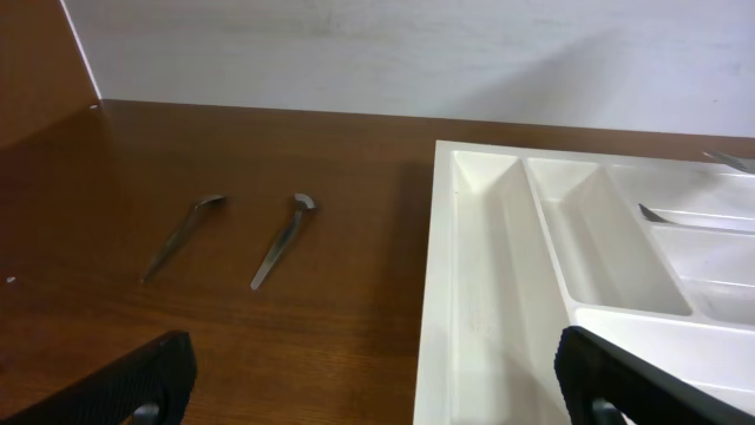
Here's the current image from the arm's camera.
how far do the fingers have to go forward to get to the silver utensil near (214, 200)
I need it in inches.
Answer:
Moving straight along its axis, the tool tip reaches the level of the silver utensil near (214, 200) after 12.2 in.
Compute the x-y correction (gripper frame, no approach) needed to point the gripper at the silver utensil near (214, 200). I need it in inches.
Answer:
To line the gripper up with the silver utensil near (214, 200) in its own frame, it should move 7.1 in to the left and 3.9 in down.
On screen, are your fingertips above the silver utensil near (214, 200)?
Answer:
No.
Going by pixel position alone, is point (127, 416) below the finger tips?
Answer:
Yes.
